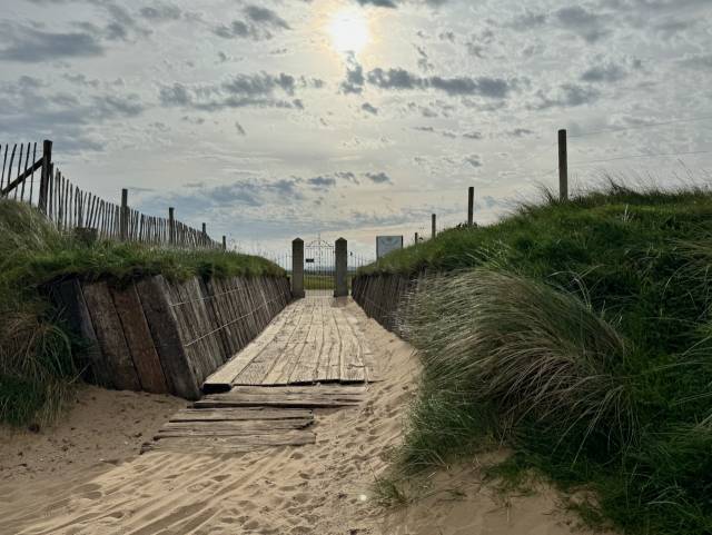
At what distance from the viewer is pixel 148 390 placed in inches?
224

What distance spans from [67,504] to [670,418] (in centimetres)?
355

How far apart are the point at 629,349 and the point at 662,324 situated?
0.40 m

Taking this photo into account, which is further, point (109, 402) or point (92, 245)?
point (92, 245)

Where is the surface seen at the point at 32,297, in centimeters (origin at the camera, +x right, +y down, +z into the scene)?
(-319, 30, 556)

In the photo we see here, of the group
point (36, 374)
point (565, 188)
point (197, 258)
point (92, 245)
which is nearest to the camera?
point (36, 374)

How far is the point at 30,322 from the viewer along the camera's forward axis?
5.30 meters

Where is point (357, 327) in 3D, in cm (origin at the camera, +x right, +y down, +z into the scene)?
(3, 116, 1088)

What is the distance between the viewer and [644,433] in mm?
2625

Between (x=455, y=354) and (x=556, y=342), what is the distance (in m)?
0.62

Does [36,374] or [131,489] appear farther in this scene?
[36,374]

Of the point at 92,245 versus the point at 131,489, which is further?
the point at 92,245

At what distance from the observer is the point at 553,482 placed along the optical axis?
8.70ft

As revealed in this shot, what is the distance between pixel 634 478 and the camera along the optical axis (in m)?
2.50

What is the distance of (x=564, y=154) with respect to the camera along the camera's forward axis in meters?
11.1

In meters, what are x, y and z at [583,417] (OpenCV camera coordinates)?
(1.19, 0.78, 2.94)

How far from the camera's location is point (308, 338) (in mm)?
9227

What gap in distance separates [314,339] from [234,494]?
18.1 ft

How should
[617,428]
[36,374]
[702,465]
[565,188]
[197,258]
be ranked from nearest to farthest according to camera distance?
[702,465], [617,428], [36,374], [197,258], [565,188]

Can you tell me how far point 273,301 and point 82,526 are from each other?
1080cm

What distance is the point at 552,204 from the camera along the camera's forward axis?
23.4ft

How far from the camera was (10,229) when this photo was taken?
271 inches

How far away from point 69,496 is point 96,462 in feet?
2.06
